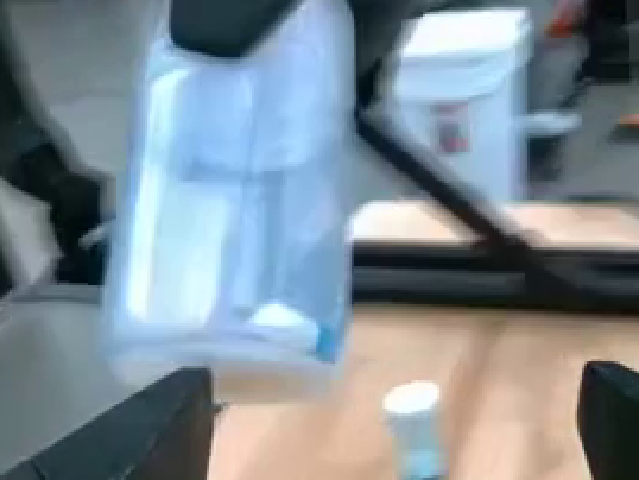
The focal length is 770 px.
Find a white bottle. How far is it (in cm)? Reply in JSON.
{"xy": [229, 272], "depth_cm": 9.2}
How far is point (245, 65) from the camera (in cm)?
10.3
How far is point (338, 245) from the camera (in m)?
0.101
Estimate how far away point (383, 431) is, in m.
0.513
